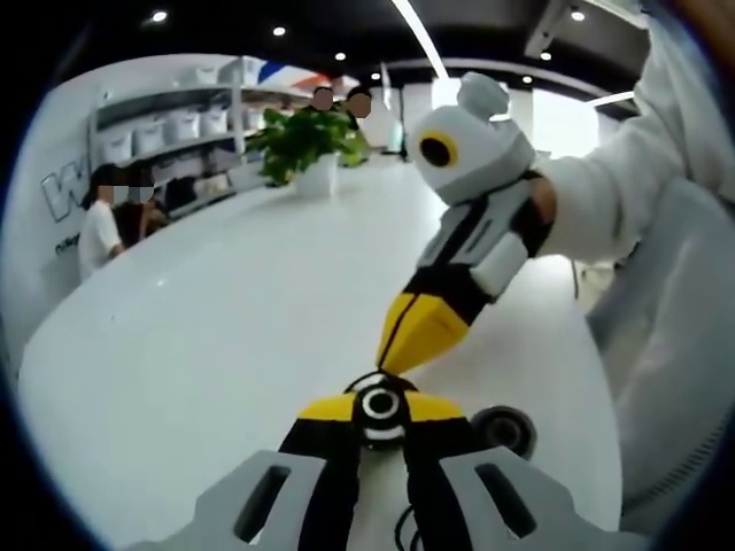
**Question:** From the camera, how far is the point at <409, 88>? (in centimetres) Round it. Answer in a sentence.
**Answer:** Measured from the camera, the point at <409, 88> is 400 centimetres away.

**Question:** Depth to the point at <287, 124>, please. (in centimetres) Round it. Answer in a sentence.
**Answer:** From the lens, the point at <287, 124> is about 55 centimetres away.

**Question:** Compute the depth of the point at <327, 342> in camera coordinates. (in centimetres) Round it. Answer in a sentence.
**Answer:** The distance between the lens and the point at <327, 342> is 19 centimetres.

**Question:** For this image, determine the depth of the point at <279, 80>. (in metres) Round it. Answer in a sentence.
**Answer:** Looking through the camera, the point at <279, 80> is about 2.42 metres away.

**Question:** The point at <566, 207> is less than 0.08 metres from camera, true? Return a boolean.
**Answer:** False

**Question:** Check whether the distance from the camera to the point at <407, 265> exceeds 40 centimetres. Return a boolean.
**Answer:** False

